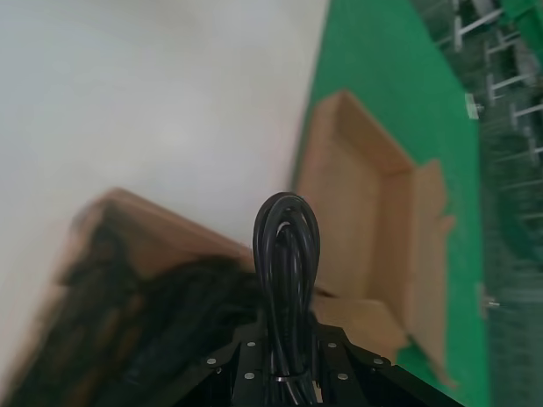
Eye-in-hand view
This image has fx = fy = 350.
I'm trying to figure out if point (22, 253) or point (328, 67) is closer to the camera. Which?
I'd say point (22, 253).
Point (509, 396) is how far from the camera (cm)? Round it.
Roughly 307 centimetres from the viewpoint.
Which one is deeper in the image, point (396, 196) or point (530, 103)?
point (530, 103)
